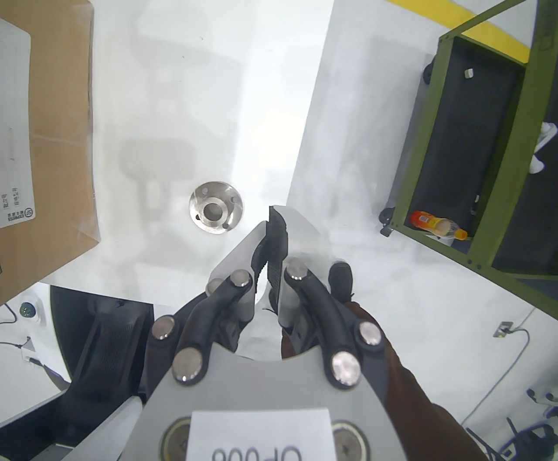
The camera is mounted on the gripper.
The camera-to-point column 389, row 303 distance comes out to 1010 millimetres.
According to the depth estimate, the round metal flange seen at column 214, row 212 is 211 millimetres from the camera.
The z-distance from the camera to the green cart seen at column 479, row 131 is 678 millimetres.
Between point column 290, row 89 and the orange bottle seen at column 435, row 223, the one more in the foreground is point column 290, row 89.
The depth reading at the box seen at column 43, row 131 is 146 millimetres.
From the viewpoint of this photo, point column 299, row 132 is 205 millimetres away.
